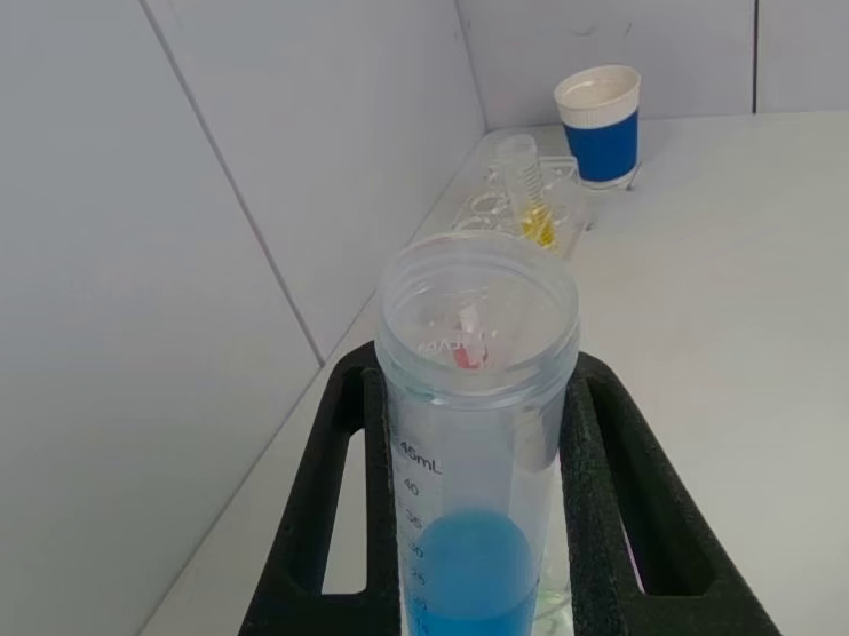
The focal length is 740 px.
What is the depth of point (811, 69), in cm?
68.9
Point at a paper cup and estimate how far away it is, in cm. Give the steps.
Position in the image: (595, 96)
Endpoints: (597, 68), (597, 187)
Apparent size = 187 − 68 = 119 px
True size ≈ 10.7 cm
Depth = focal length × true size / apparent size = 740 × 10.7 / 119 = 66.5 cm
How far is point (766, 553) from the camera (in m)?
0.424
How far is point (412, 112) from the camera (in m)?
0.702
